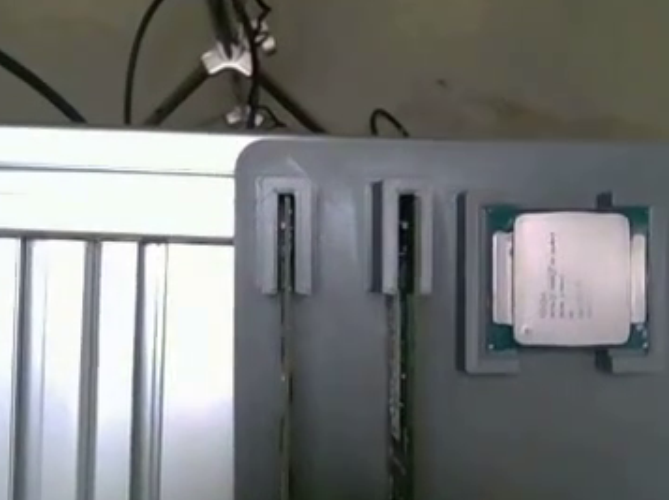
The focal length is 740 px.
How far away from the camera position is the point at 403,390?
0.773ft

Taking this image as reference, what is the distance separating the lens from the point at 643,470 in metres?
0.249

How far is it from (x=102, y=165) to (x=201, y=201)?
3.6cm

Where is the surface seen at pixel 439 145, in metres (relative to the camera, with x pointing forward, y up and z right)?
(0.245, 0.034, 0.034)

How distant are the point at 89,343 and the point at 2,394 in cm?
3.4

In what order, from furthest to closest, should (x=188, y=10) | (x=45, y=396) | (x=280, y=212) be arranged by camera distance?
(x=188, y=10)
(x=45, y=396)
(x=280, y=212)

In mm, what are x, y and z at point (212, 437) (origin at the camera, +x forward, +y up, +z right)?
(248, -64, -41)

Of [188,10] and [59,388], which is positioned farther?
[188,10]

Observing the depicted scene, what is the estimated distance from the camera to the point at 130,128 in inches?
9.77

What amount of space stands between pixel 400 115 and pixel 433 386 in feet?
2.956

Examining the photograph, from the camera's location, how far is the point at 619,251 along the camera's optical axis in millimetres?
235

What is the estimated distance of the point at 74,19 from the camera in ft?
3.506

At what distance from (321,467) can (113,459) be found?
72mm

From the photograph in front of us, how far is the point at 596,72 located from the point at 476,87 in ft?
0.612

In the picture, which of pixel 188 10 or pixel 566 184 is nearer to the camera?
pixel 566 184

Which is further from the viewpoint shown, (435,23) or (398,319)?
(435,23)

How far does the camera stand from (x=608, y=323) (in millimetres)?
235

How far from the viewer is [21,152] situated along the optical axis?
24.5 centimetres

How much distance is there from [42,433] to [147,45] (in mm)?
920

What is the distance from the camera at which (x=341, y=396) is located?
239 millimetres

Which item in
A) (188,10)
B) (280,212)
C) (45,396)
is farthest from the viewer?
(188,10)

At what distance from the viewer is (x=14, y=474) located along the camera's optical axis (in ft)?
0.801

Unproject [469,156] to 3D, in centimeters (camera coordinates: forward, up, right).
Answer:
(24.5, 3.1, 4.4)
